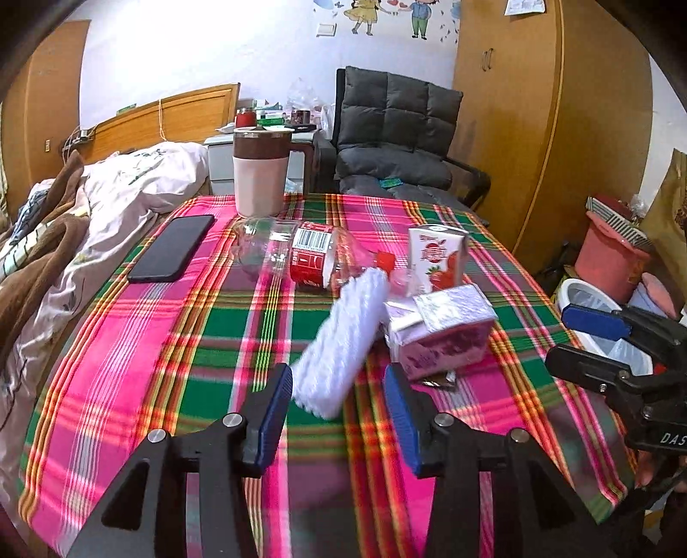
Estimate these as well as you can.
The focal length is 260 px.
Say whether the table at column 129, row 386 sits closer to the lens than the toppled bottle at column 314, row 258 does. Yes
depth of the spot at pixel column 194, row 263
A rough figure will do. The depth is 272mm.
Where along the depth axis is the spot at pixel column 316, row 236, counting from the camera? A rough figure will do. Roughly 225mm.
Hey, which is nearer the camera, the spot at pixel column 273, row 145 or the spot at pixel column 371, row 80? The spot at pixel column 273, row 145.
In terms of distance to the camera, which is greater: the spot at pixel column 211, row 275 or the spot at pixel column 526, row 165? The farther one is the spot at pixel column 526, row 165.
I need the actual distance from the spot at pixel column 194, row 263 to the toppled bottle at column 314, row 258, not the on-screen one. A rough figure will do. Close to 155mm.
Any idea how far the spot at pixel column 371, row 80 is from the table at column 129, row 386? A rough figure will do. The distance is about 924mm.
